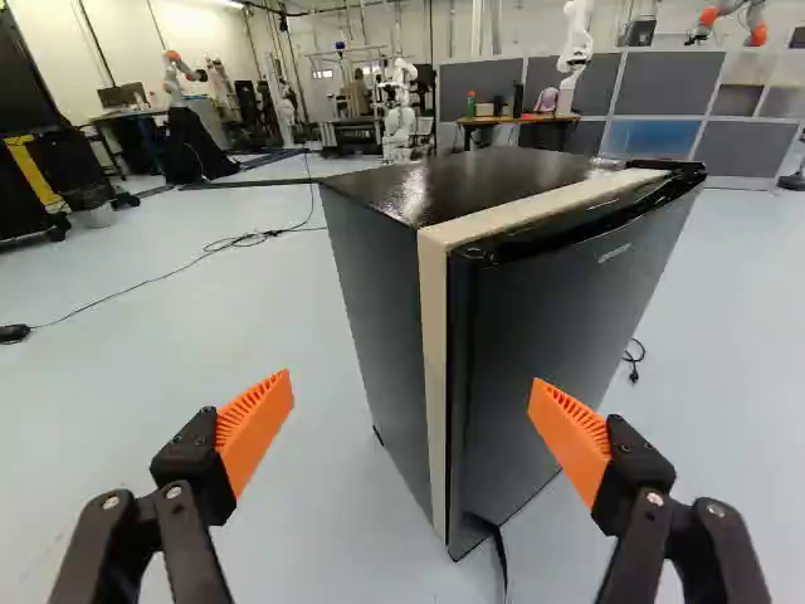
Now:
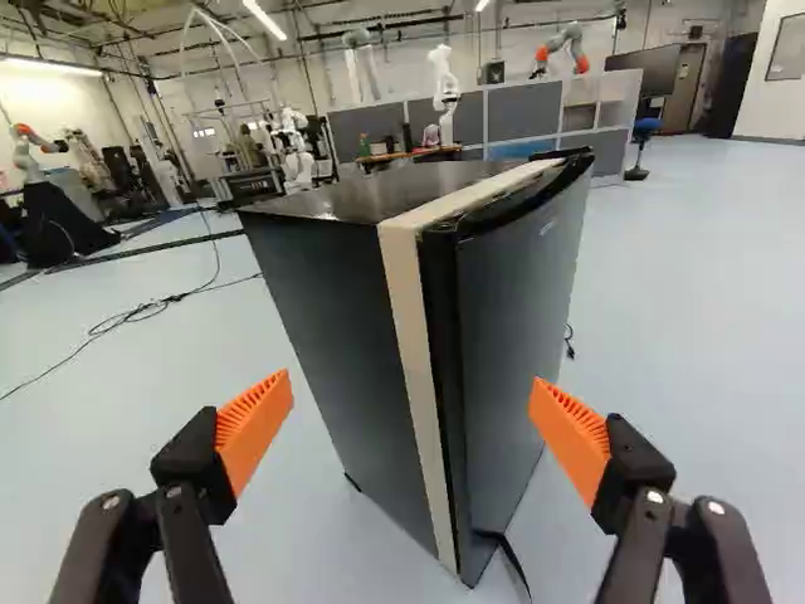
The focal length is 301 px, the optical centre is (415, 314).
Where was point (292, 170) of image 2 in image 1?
[392, 125]
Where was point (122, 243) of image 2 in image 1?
[240, 173]
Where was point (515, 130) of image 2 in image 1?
[650, 104]
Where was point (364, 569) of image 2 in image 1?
[368, 508]
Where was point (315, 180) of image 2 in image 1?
[412, 137]
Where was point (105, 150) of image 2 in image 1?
[237, 83]
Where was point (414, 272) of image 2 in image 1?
[441, 284]
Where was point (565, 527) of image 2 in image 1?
[561, 544]
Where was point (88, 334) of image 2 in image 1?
[203, 249]
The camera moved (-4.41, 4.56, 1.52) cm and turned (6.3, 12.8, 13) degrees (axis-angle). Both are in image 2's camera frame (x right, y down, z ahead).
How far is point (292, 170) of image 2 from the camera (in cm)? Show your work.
Match in image 1: (392, 125)
Lens distortion: small
Without the rotation = (392, 125) rotated by (-6.3, -12.8, -13) degrees = (287, 176)
Parallax in y = 176 - 170 = 6 px, too small to triangulate
Depth ≈ 261.2 cm
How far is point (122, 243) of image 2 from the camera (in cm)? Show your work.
Match in image 1: (240, 173)
Lens distortion: small
Without the rotation = (240, 173) rotated by (-6.3, -12.8, -13) degrees = (116, 246)
Parallax in x = 116 - 122 = -6 px, too small to triangulate
Depth ≈ 436.3 cm
